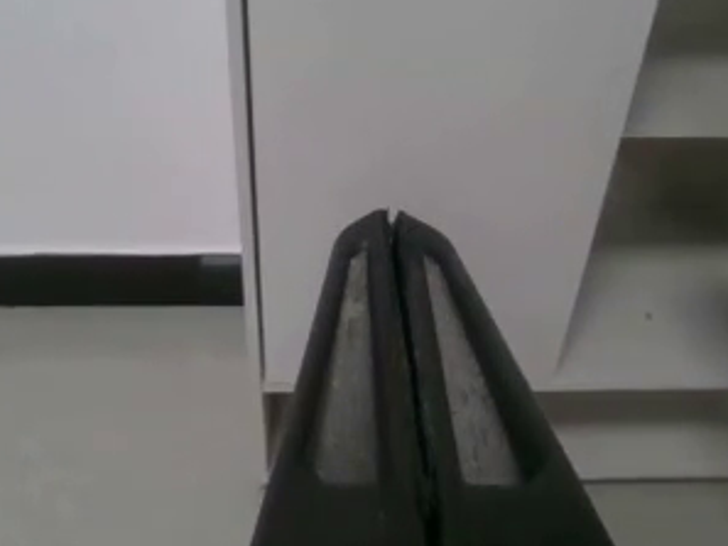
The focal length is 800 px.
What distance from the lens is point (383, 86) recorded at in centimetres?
42.4

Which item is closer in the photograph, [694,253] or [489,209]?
[489,209]

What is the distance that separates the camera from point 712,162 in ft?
2.372

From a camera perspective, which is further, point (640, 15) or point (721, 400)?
point (721, 400)

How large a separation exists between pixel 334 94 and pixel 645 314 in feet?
1.163

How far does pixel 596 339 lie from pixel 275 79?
345mm

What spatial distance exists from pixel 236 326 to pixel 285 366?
221mm

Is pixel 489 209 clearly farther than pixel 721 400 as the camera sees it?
No

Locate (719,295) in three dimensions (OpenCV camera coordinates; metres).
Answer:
(0.291, 0.018, 0.666)

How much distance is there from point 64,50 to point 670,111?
1.483 feet

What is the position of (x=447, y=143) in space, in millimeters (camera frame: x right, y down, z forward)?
(46, -73, 450)

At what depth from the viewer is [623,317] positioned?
25.38 inches

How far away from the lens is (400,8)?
0.399 m

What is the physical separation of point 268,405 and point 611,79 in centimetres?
32.3

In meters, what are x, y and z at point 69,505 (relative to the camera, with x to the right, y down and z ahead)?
(-0.231, 0.183, 0.611)

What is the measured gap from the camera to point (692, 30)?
63.0cm

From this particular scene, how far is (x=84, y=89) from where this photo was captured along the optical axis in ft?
2.092

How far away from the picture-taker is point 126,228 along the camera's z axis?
0.716 m

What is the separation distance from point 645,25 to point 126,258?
49.3 centimetres

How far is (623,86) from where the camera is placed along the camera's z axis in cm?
44.0

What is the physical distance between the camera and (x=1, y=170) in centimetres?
67.2
